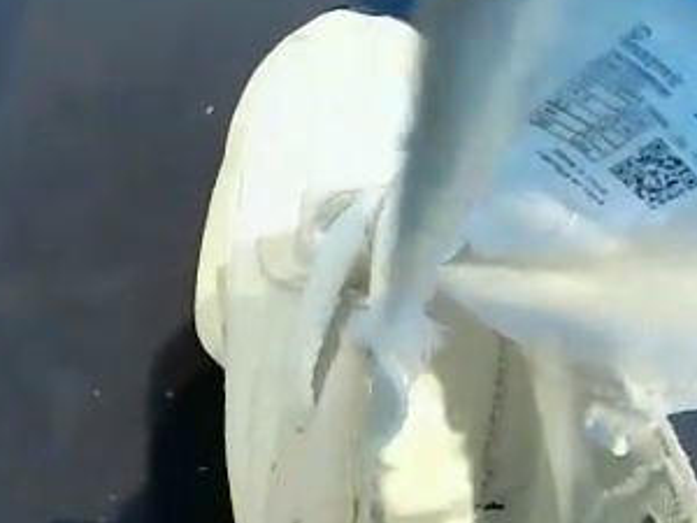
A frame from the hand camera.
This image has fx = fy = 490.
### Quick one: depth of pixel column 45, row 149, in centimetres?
About 17.3 cm.

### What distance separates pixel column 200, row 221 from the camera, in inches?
About 6.8 in.

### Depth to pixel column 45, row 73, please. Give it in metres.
About 0.188 m.

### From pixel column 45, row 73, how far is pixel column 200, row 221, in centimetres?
About 11.7 cm.

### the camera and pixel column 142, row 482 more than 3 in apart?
Yes.

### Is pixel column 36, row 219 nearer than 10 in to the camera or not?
Yes.

